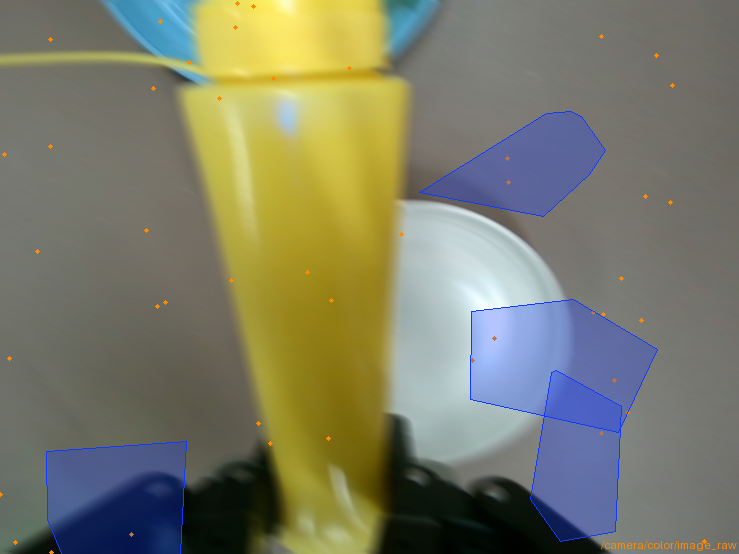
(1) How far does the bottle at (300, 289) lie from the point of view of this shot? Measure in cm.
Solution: 8.3 cm from the camera.
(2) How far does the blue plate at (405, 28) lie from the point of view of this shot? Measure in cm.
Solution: Around 23.3 cm.
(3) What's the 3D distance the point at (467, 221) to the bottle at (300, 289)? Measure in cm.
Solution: About 19.9 cm apart.
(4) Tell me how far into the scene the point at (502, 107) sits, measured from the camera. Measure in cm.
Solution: Looks like 26.3 cm.
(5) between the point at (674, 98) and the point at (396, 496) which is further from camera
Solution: Looks like the point at (674, 98).
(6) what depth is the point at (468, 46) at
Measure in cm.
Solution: About 25.3 cm.
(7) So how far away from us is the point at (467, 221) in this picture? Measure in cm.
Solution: Somewhere near 26.6 cm.
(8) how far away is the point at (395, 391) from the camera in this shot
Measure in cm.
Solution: Looks like 33.6 cm.
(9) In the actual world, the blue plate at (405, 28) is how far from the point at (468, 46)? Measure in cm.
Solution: About 4.2 cm, straight-line.
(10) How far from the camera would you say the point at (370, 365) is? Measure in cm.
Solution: 9.9 cm.
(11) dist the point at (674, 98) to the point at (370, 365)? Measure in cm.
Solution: It's about 26.4 cm.
